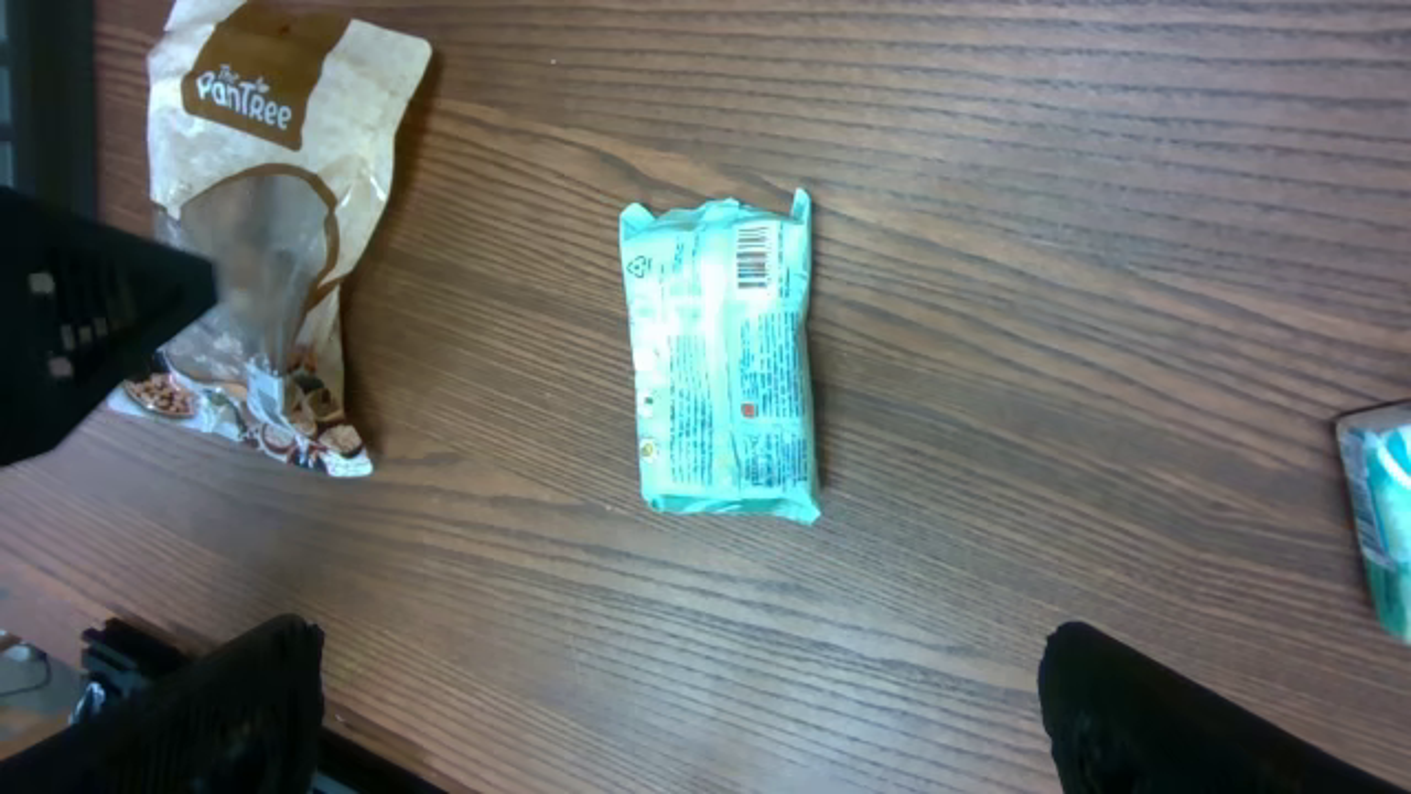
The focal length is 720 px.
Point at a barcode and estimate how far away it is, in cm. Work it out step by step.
Pixel: (752, 239)
Edges: (755, 228), (755, 287)
Apparent span = 287 - 228 = 59 px
Actual span: about 2.2 cm
Depth = focal length * actual span / apparent span = 720 * 2.2 / 59 = 26.8 cm
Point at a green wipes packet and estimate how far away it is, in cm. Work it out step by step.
Pixel: (717, 265)
Edges: (714, 202), (723, 512)
Apparent span = sqrt((723 - 714)^2 + (512 - 202)^2) = 310 px
Actual span: about 12.5 cm
Depth = focal length * actual span / apparent span = 720 * 12.5 / 310 = 29.0 cm
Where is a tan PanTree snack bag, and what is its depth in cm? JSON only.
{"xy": [281, 87], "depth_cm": 31.0}
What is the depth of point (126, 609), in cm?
47.2
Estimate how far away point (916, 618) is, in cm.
29.9
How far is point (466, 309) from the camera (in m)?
0.341
